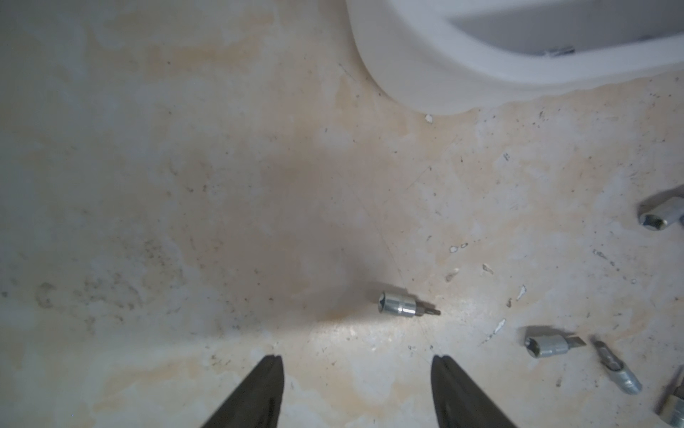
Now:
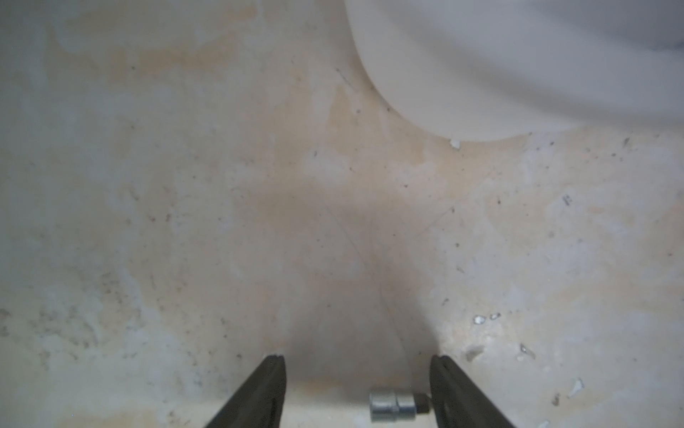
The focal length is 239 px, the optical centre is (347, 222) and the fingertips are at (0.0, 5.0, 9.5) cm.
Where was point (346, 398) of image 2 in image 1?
[360, 322]
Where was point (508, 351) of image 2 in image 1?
[475, 271]
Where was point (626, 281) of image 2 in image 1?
[547, 212]
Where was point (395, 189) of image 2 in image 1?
[388, 155]
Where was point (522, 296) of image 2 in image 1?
[482, 228]
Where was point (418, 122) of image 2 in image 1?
[403, 102]
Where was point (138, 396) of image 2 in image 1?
[182, 345]
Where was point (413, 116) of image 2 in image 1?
[399, 98]
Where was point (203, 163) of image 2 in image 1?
[234, 141]
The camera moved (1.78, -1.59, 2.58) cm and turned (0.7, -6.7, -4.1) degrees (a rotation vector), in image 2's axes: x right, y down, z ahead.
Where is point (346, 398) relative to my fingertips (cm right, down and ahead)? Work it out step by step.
In image 1: (360, 322)
Lens distortion: small
Corrected for the turn = (360, 322) rotated by (-0.7, 6.7, 4.1) degrees = (381, 328)
Shift in y = 328 − 398 = -70 px
Pixels from centre = 328 − 222 = 106 px
Depth = (focal length × move down − pixels from centre × move ahead) ÷ shift = (239 × (-1.59) − 106 × 2.58) ÷ (-70) = (-380.01 − 273.48) ÷ (-70) = -653.49 ÷ (-70) = 9.3 cm
Right of the camera ≈ 0.0 cm
Down from the camera ≈ 6.4 cm
From the fingertips = (right, down, depth) − fingertips = (0.0, 6.4, 9.3) − (0.0, 5.0, 9.5) = (0.0, 1.4, -0.2) cm
Would closing now pinch that exact spot? maybe
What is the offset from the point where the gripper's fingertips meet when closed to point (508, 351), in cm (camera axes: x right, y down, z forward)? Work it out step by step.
In image 1: (475, 271)
Lens distortion: small
Corrected for the turn = (475, 271) rotated by (-0.7, 6.7, 4.1) degrees = (510, 289)
Shift in y = 289 − 351 = -62 px
Pixels from centre = 289 − 222 = 67 px
Depth = (focal length × move down − pixels from centre × move ahead) ÷ shift = (239 × (-1.59) − 67 × 2.58) ÷ (-62) = (-380.01 − 172.86) ÷ (-62) = -552.87 ÷ (-62) = 8.9 cm
Right of the camera ≈ 6.0 cm
Down from the camera ≈ 4.5 cm
From the fingertips = (right, down, depth) − fingertips = (6.0, 4.5, 8.9) − (0.0, 5.0, 9.5) = (6.0, -0.5, -0.6) cm
Would closing now pinch that exact spot? no
